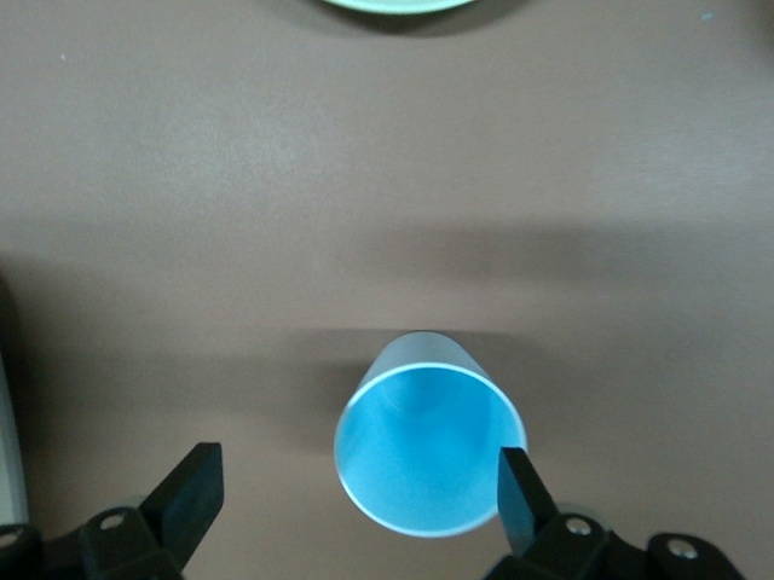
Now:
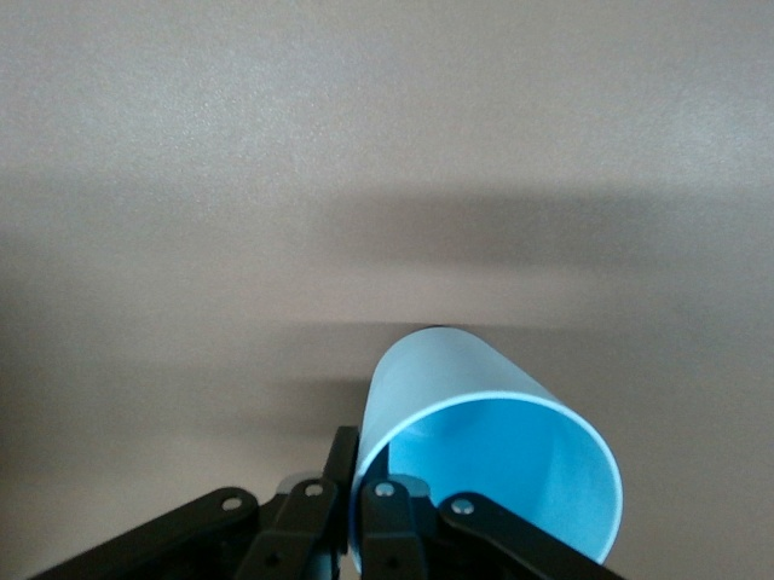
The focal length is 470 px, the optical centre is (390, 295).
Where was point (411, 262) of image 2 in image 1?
[404, 281]
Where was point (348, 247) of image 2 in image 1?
[357, 269]
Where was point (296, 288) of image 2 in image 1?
[317, 299]
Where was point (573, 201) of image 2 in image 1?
[525, 237]
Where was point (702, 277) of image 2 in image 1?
[624, 295]
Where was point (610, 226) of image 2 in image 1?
[553, 256]
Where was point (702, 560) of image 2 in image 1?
[635, 522]
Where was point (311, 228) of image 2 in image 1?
[329, 255]
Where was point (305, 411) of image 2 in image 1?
[321, 395]
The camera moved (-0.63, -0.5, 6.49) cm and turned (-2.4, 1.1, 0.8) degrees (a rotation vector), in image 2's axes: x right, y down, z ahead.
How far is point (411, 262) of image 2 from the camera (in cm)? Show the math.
Same point in image 1: (404, 281)
Lens distortion: small
Without the rotation = (404, 281) rotated by (2.4, -1.1, -0.8) degrees = (395, 261)
Disparity in x = 395 - 411 = -16 px
Pixels from centre = 395 - 390 = 5 px
Depth = (focal length * move right - pixels from centre * move ahead) / disparity = (470 * (-0.63) - 5 * 6.49) / (-16) = (-296.1 - 32.45) / (-16) = -328.55 / (-16) = 20.5 cm
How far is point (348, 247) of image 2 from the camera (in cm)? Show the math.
Same point in image 1: (357, 269)
Lens distortion: small
Without the rotation = (357, 269) rotated by (2.4, -1.1, -0.8) degrees = (347, 250)
Disparity in y = 250 - 247 = 3 px, too small to triangulate
Depth: about 19.5 cm
